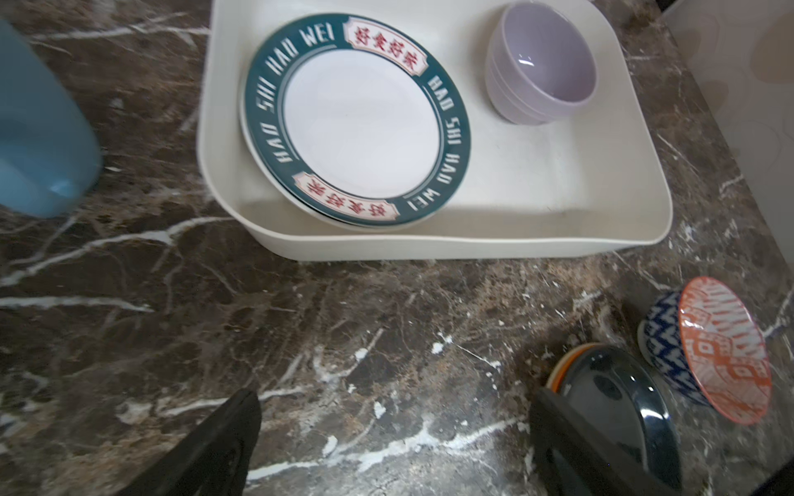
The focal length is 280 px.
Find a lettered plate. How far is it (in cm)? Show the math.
Location: (354, 119)
Edge pixels: (244, 80), (466, 165)
Size in the image = sqrt((466 - 244)^2 + (165 - 80)^2) = 238 px
Actual size: about 17.8 cm
Depth = focal length * actual size / size in the image = 280 * 17.8 / 238 = 20.9 cm
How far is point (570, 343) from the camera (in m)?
0.273
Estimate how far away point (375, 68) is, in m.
0.248
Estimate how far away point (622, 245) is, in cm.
22.2
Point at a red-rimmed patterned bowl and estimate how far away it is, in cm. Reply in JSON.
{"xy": [699, 335], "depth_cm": 29.7}
